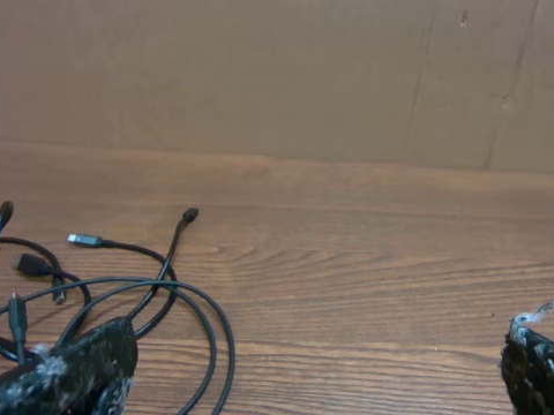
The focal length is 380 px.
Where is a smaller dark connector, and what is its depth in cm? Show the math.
Position in the image: (17, 307)
Edges: (17, 295), (17, 357)
Span in the image = 357 - 295 = 62 px
Real span ≈ 4.1 cm
Depth = focal length × real span / span in the image = 380 × 4.1 / 62 = 25.1 cm
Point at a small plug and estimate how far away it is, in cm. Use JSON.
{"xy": [82, 240], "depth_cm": 37.6}
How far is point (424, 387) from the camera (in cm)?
27.1
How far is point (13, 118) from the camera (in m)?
0.58
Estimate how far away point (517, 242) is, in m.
0.45
